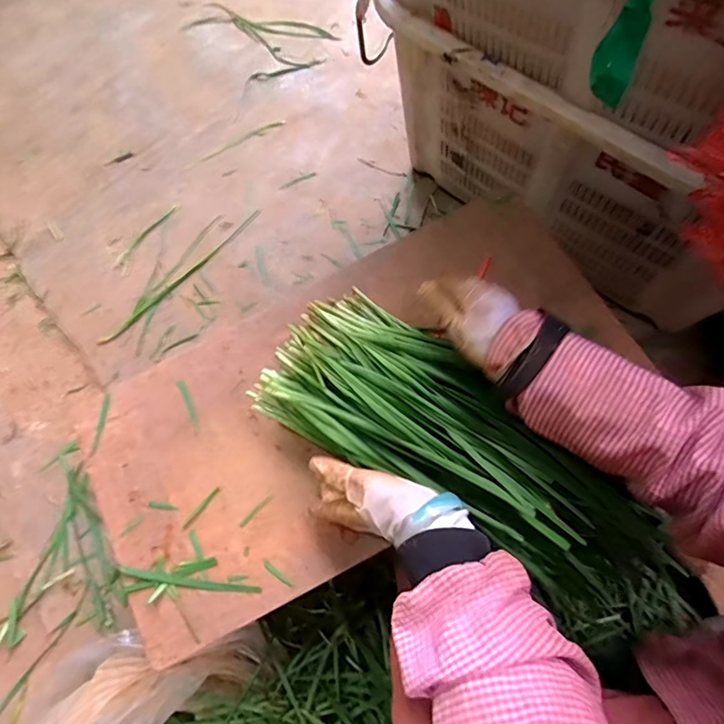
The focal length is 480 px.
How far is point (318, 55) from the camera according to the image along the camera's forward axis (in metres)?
0.99

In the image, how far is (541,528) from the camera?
411 millimetres

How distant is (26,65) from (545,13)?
3.571ft

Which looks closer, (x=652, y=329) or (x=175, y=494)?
(x=175, y=494)

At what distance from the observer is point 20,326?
87.9 cm

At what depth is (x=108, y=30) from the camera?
1.03 meters

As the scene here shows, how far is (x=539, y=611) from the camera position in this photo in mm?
325

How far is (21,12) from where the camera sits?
1053mm

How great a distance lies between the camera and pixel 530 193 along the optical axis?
0.71m

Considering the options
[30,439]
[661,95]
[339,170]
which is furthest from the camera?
[339,170]

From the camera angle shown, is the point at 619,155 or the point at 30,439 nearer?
the point at 619,155

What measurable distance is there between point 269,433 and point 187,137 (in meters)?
0.74

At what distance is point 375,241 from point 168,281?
39.1 cm

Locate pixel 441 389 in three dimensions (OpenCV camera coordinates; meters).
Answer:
(0.073, 0.025, 0.439)

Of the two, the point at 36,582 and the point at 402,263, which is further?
the point at 36,582

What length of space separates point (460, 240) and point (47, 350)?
2.462 feet

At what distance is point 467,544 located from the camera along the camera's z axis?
1.130ft

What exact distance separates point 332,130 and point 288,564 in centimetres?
81.6

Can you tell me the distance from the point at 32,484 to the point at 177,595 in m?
0.46

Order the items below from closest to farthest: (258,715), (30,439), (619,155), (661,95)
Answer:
(661,95) → (619,155) → (258,715) → (30,439)

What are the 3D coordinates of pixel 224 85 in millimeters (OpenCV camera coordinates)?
(-284, -570, 991)

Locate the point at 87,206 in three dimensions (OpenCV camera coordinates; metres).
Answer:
(-0.536, -0.304, 0.940)

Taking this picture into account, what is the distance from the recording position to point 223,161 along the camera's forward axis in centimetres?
96.4
